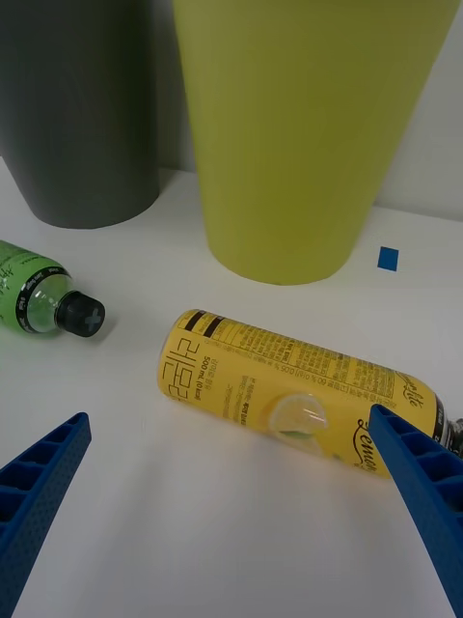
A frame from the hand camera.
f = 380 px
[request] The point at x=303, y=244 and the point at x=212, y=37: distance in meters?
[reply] 0.164 meters
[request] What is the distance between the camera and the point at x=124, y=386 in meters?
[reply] 0.283 meters
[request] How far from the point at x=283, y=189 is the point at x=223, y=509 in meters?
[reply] 0.222 meters
